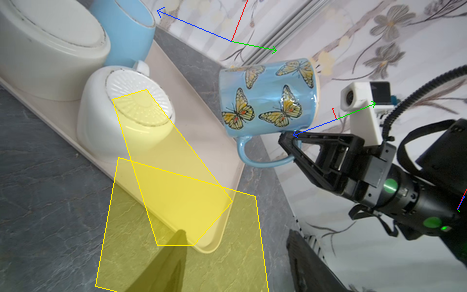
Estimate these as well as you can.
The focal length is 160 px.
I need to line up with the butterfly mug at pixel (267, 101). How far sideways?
Right: 0.035 m.

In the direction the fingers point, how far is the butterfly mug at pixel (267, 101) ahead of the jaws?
About 0.122 m.

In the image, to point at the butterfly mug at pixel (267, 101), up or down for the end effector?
Up.

